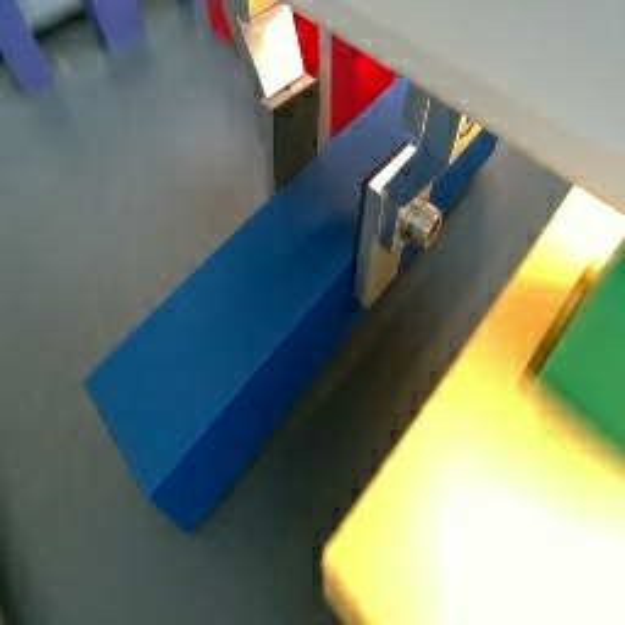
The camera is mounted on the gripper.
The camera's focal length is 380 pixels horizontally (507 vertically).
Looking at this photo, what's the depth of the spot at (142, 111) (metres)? 0.247 metres from the camera.
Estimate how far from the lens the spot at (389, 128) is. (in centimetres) About 17.2 centimetres.
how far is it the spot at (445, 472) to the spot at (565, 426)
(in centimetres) The distance is about 3.1 centimetres.
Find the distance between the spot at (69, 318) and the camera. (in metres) Close to 0.177 metres.
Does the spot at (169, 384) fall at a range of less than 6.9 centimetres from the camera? No.
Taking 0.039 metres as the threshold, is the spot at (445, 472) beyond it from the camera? Yes.
